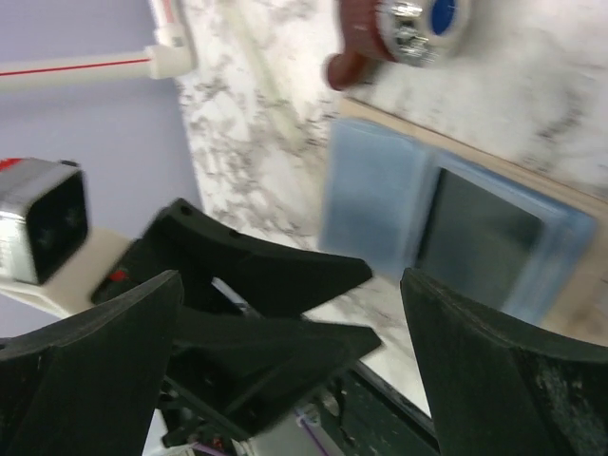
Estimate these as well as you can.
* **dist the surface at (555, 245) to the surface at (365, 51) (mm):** 113
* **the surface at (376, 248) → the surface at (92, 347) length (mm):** 178
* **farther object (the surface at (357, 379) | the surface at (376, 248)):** surface at (357, 379)
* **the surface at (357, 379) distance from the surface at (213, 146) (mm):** 314
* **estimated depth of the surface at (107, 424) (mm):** 90
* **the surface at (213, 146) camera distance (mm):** 461
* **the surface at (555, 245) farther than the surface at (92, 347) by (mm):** 59
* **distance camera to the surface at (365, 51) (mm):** 167
